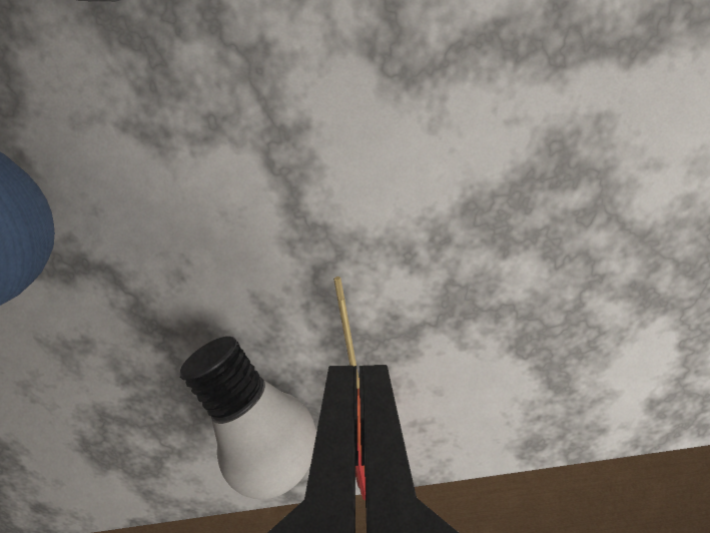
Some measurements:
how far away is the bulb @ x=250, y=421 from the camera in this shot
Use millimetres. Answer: 142 millimetres
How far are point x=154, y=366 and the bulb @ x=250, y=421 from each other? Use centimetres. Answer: 6.9 centimetres
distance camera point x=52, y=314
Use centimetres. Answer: 16.4 centimetres
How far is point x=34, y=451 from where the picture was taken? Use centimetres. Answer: 20.3 centimetres
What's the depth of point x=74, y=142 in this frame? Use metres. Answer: 0.133 metres
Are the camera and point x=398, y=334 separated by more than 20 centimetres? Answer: nope
